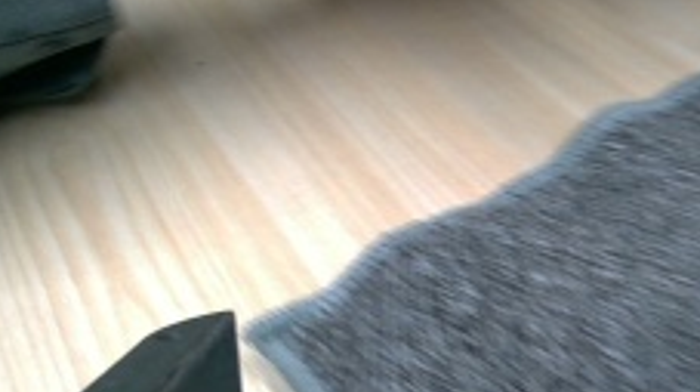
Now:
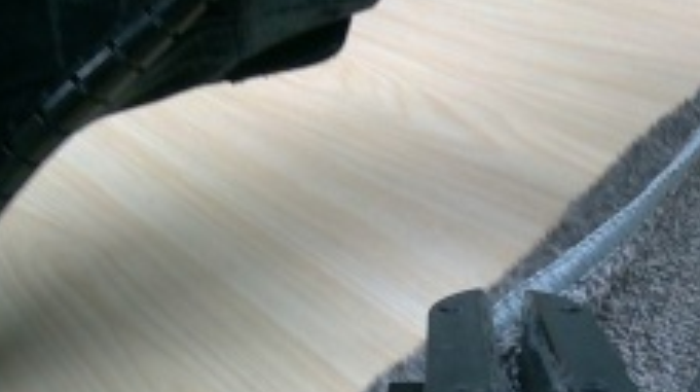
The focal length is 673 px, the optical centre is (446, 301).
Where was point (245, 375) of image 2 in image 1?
out of view
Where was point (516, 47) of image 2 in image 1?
out of view
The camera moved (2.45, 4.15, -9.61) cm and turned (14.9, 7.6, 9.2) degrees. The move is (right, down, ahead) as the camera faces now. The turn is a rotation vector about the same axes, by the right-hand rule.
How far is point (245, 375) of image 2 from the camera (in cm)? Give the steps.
Same point in image 1: out of view, so can't triangulate
Depth ≈ 21.7 cm
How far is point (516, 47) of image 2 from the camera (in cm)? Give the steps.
Same point in image 1: out of view, so can't triangulate
Depth ≈ 38.0 cm
